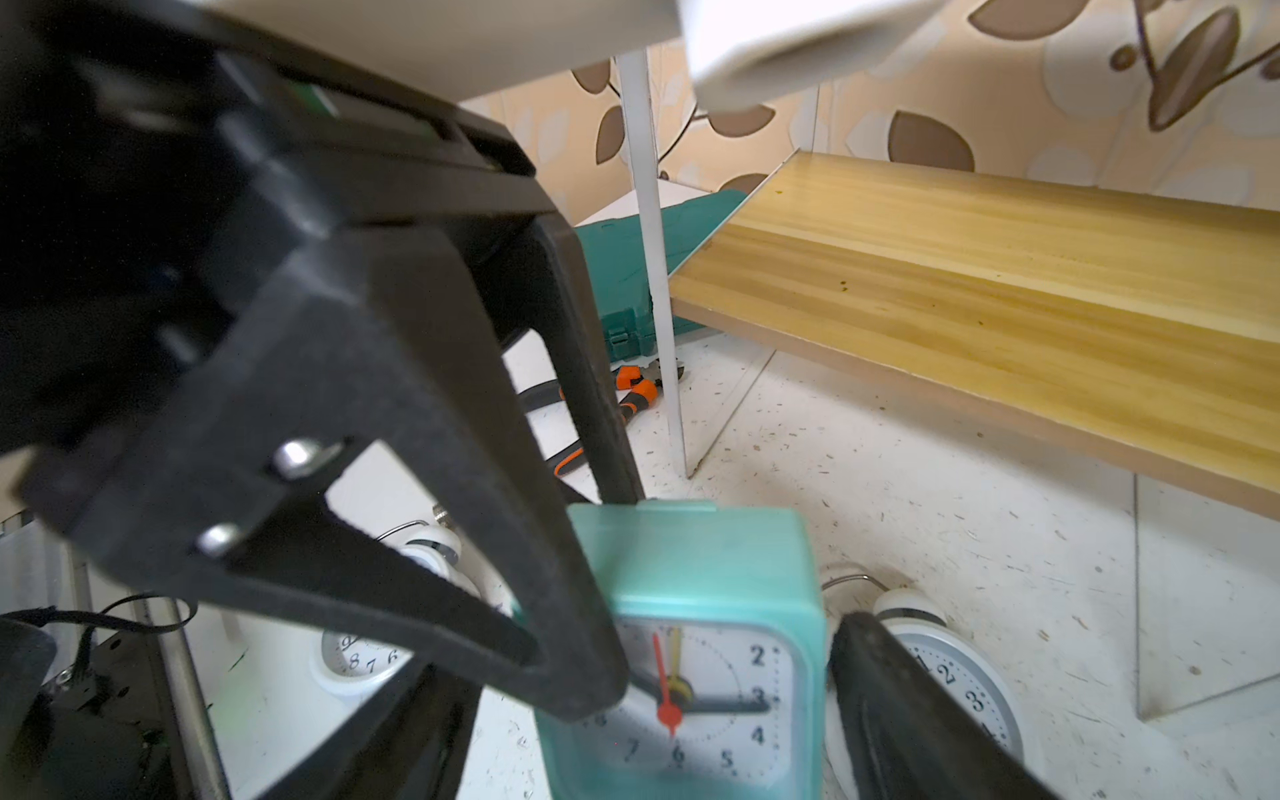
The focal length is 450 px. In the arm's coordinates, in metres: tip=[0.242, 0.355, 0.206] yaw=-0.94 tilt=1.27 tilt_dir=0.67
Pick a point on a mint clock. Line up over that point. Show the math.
Mint clock: at (704, 573)
Where the gripper would land: (653, 647)
Offset right in the image: about 0.012 m
Offset up in the image: about 0.006 m
Image right, in the arm's axes = (cos(yaw), sin(yaw)) = (cos(-0.94), sin(-0.94)) = (0.590, -0.808)
Image up, in the arm's axes = (-sin(yaw), cos(yaw)) = (0.808, 0.590)
Move = offset right * image right + offset up * image up = 0.012 * (0.590, -0.808) + 0.006 * (0.808, 0.590) = (0.012, -0.006) m
New position = tip + move = (0.242, 0.355) + (0.012, -0.006) = (0.254, 0.349) m
Length of the move = sqrt(0.012^2 + (-0.006)^2) = 0.013 m
Lined up before the move (within 0.02 m)? 0.013 < 0.02, so yes
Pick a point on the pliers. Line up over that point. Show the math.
Pliers: at (642, 379)
Where the gripper would land: (653, 647)
Offset right in the image: about -0.033 m
Offset up in the image: about 0.274 m
Image right, in the arm's axes = (cos(yaw), sin(yaw)) = (cos(-0.94), sin(-0.94)) = (0.590, -0.808)
Image up, in the arm's axes = (-sin(yaw), cos(yaw)) = (0.808, 0.590)
Move = offset right * image right + offset up * image up = -0.033 * (0.590, -0.808) + 0.274 * (0.808, 0.590) = (0.202, 0.188) m
New position = tip + move = (0.242, 0.355) + (0.202, 0.188) = (0.444, 0.543) m
Length of the move = sqrt(0.202^2 + 0.188^2) = 0.276 m
Lined up before the move (within 0.02 m)? 0.276 >= 0.02, so no
